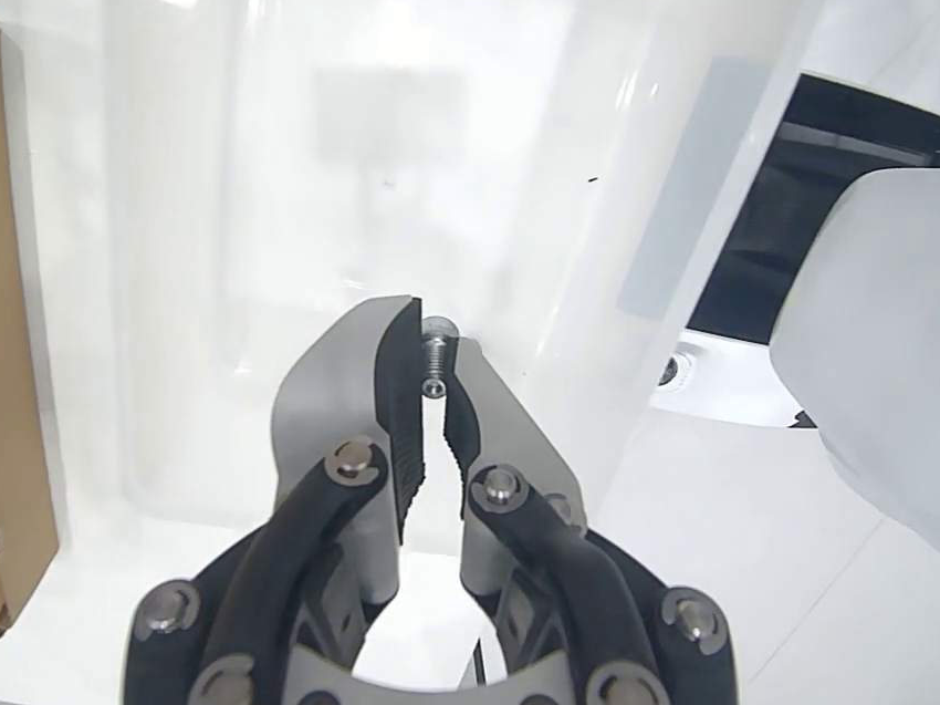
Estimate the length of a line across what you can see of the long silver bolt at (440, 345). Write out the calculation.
Actual size ≈ 2.1 cm
Endpoints: (440, 317), (440, 397)
Size in the image = 397 - 317 = 80 px
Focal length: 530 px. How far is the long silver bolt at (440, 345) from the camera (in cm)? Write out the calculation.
Distance from the camera = focal length * actual size / size in the image = 530 * 2.1 / 80 = 13.9 cm
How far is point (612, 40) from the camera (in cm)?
23.0
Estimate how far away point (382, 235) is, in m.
0.27
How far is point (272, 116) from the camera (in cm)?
23.9
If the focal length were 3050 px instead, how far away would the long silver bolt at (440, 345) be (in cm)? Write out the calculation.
Distance from the camera = focal length * actual size / size in the image = 3050 * 2.1 / 80 = 80.1 cm
